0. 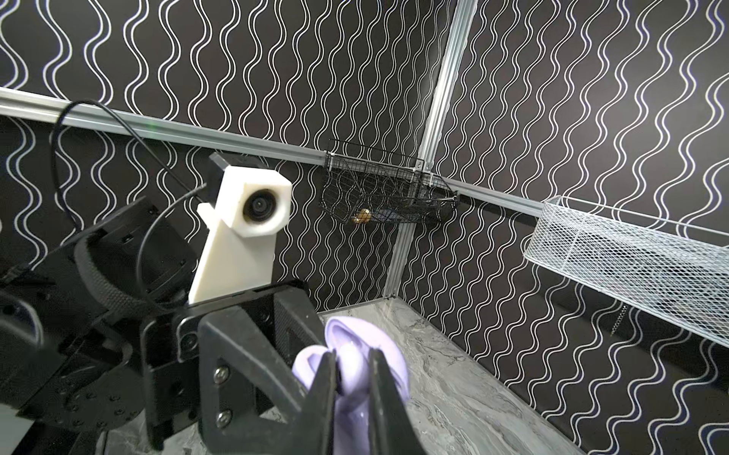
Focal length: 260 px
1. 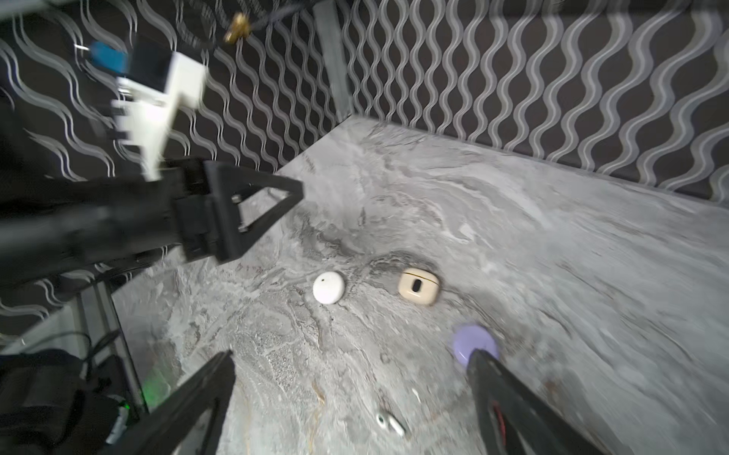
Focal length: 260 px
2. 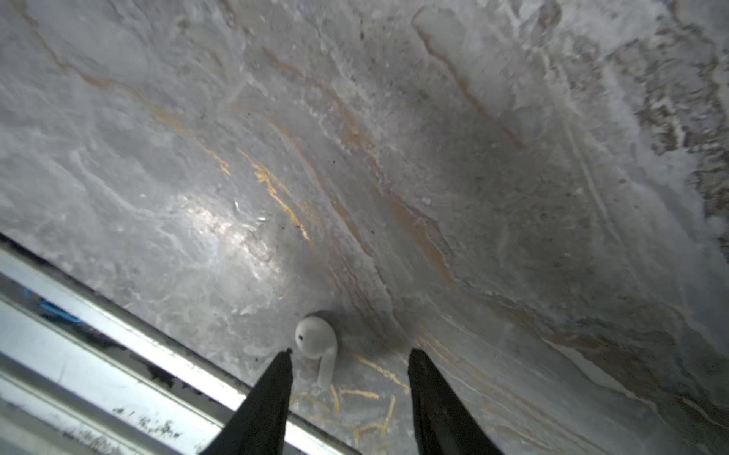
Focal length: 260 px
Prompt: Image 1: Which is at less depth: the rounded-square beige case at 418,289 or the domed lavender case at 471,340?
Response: the domed lavender case

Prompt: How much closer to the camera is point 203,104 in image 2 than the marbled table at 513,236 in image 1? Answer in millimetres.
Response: 300 mm

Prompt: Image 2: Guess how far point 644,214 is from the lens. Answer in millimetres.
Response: 116 mm

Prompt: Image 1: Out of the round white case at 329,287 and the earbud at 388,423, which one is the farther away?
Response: the round white case

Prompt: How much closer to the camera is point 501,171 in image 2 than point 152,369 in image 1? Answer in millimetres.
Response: 263 mm

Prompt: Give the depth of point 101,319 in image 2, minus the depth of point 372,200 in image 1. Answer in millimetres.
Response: -407 mm

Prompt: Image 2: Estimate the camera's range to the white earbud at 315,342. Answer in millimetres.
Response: 114 mm

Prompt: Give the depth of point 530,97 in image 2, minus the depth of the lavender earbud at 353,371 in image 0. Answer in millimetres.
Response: 22 mm

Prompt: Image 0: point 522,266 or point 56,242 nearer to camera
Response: point 56,242

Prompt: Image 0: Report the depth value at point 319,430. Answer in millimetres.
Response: 60 mm

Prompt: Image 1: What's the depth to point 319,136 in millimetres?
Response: 810 mm

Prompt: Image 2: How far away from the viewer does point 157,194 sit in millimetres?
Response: 107 mm

